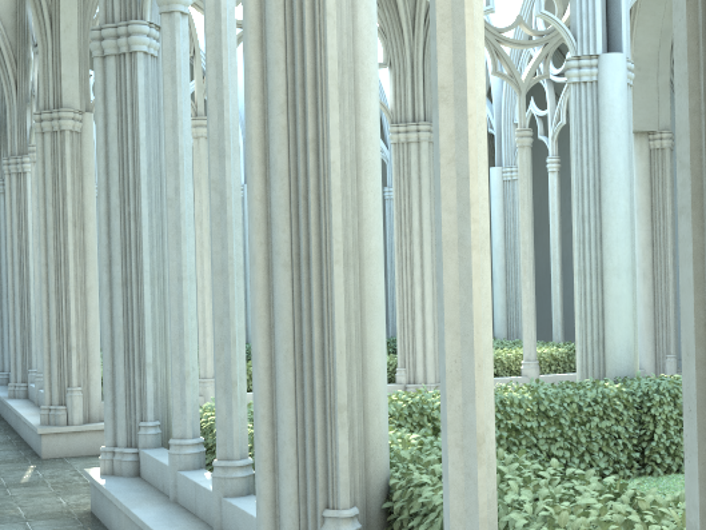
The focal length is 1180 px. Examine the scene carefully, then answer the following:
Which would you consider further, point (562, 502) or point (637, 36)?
point (637, 36)

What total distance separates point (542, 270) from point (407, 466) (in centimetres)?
2320

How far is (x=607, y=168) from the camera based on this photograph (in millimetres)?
11416

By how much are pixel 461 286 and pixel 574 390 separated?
21.2ft

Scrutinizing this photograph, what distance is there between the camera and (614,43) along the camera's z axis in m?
11.7

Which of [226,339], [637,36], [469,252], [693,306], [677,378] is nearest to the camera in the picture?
[693,306]

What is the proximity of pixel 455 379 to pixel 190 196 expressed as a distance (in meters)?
4.73

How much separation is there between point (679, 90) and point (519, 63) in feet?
62.7

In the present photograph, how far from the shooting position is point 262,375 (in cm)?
560

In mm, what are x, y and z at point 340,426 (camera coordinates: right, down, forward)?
(-54, 741, 5418)

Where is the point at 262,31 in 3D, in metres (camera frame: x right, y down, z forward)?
(-0.42, -1.10, 5.66)

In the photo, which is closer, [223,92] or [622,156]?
[223,92]

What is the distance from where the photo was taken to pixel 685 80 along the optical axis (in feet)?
7.91

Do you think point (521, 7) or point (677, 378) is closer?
point (677, 378)

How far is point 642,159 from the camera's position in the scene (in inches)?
677

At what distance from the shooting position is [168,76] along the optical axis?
8503 millimetres

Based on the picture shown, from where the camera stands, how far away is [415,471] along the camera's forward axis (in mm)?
5732

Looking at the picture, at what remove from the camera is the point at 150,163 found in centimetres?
988

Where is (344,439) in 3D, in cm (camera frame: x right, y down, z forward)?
(-4, 80, 542)

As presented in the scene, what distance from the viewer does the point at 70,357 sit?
14059 mm

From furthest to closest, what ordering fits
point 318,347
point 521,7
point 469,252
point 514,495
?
point 521,7 → point 318,347 → point 514,495 → point 469,252

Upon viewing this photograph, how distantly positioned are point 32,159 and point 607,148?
9.05m

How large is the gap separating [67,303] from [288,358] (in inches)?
357
